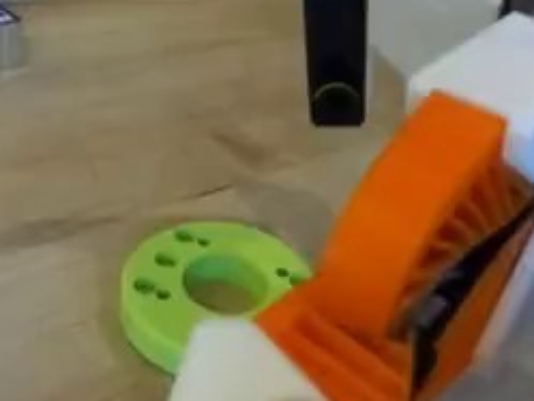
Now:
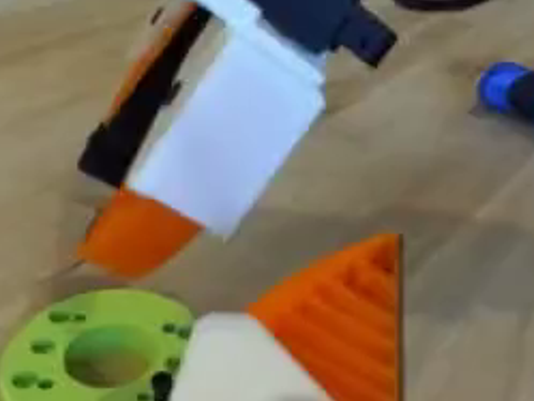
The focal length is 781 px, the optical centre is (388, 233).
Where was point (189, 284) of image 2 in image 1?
[303, 237]
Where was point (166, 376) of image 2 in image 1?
hidden
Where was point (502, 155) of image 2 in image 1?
out of view
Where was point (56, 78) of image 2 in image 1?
[211, 19]
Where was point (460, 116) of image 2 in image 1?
out of view
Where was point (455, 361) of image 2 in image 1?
out of view
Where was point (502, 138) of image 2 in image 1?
out of view
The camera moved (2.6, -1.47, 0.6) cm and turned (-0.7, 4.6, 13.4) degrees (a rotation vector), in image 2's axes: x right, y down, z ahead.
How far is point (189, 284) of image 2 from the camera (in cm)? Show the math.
Same point in image 1: (303, 237)
Lens distortion: small
Without the rotation = (303, 237) rotated by (0.7, -4.6, -13.4) degrees = (242, 255)
Disparity in x = 242 − 189 = 53 px
Pixels from centre = 242 − 388 = -146 px
Depth = (focal length × move right − pixels from centre × move ahead) ÷ disparity = (781 × 2.6 − (-146) × 0.6) ÷ 53 = (2030.6 − (-87.6)) ÷ 53 = 2118.2 ÷ 53 = 40.0 cm
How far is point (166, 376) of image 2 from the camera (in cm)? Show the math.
Same point in image 1: hidden, so can't triangulate
Estimated depth ≈ 32.9 cm
